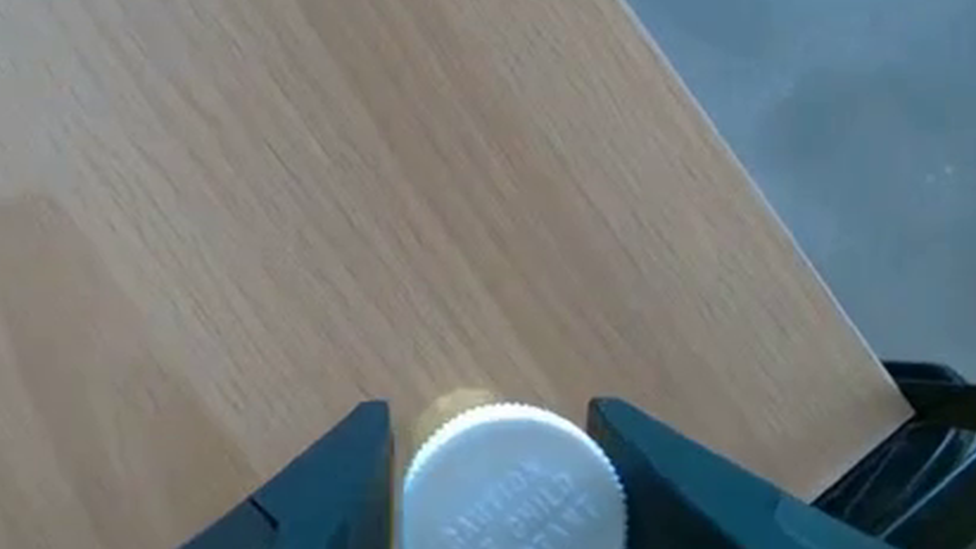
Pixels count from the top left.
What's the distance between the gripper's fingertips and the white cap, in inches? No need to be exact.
about 1 inch
